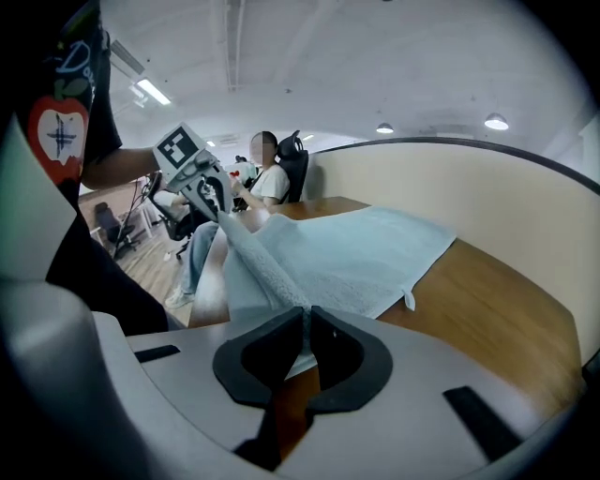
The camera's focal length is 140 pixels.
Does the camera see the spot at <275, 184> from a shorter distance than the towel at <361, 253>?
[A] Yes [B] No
B
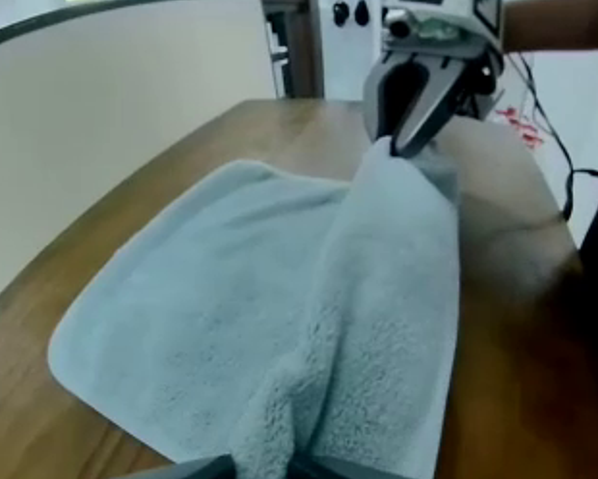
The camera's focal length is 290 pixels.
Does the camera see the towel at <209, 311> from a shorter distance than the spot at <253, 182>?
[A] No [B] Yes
B
